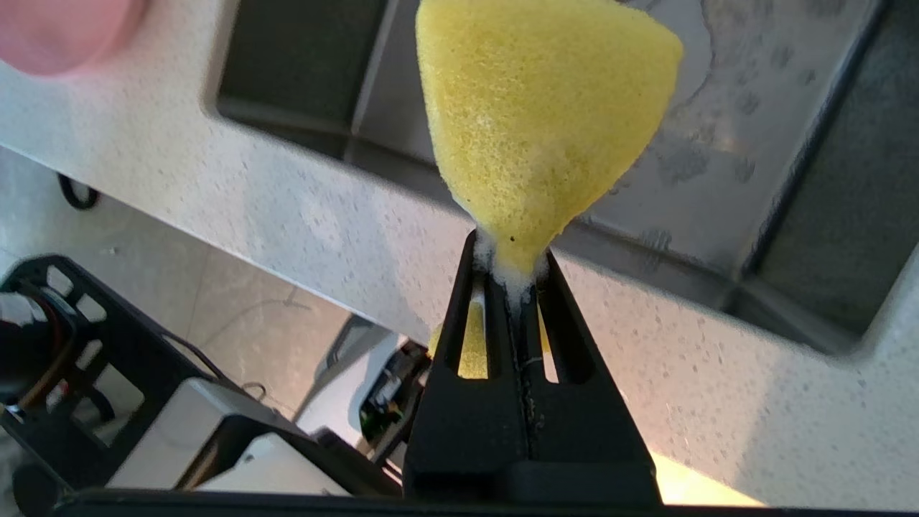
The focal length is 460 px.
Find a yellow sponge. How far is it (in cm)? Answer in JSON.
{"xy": [550, 70], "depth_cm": 9.3}
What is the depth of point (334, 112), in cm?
53.6
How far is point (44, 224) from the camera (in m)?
1.730
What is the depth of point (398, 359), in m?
1.078
